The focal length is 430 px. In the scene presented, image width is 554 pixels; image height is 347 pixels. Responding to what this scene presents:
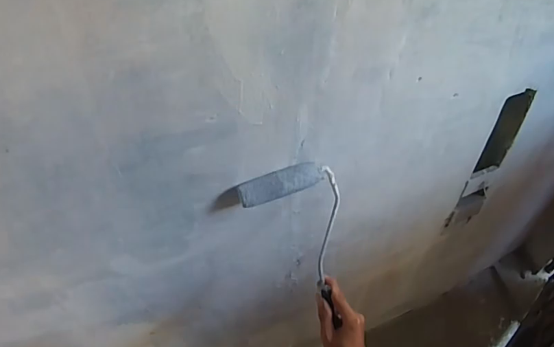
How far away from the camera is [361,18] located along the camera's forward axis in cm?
43.7

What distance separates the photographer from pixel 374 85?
20.78 inches

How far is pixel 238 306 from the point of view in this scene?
33.59 inches

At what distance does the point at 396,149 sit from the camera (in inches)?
25.88

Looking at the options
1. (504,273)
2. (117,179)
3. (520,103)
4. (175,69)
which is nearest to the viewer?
(175,69)

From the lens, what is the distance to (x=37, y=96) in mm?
350

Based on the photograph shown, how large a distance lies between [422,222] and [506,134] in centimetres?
27.5

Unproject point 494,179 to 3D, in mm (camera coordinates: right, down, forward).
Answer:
(525, 16, 923)

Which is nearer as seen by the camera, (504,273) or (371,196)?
(371,196)

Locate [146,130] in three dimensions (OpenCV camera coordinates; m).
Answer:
(-0.140, -0.047, 0.441)

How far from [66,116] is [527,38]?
67.0cm

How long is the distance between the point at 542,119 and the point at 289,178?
2.129 feet

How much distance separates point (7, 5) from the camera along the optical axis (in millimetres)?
276

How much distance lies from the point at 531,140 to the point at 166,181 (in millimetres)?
823

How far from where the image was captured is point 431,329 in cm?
148.2

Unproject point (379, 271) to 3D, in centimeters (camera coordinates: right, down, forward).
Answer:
(26.4, 25.0, 104.5)

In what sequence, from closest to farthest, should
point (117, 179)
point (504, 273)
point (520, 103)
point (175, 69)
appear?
point (175, 69), point (117, 179), point (520, 103), point (504, 273)

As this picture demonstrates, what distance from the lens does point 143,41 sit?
1.183 feet

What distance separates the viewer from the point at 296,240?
748mm

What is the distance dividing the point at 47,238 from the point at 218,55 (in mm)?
332

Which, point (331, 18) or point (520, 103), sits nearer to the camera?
point (331, 18)

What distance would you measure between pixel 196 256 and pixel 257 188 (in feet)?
0.606
